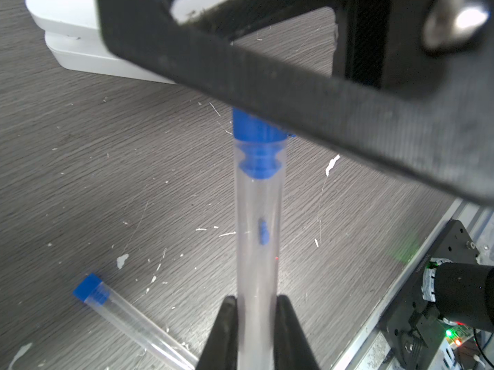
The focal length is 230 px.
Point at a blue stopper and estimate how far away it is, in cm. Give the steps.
Pixel: (90, 289)
Edges: (81, 282), (104, 303)
Size in the image = sqrt((104 - 81)^2 + (303 - 282)^2) = 31 px
Real size: about 2.1 cm
Depth = focal length * real size / size in the image = 230 * 2.1 / 31 = 15.6 cm
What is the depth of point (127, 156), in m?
0.204
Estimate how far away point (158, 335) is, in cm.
18.4
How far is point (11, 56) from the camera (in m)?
0.187
